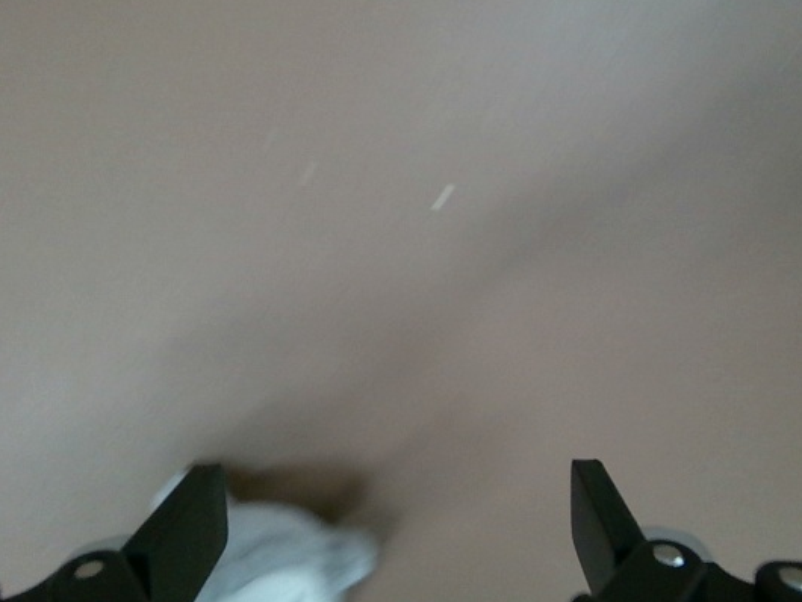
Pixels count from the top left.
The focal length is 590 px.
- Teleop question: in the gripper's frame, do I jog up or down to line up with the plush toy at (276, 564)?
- The gripper should go down.
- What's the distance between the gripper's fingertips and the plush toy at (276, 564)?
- Around 0.172 m, I'd say.
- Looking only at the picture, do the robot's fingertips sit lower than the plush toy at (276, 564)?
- No.
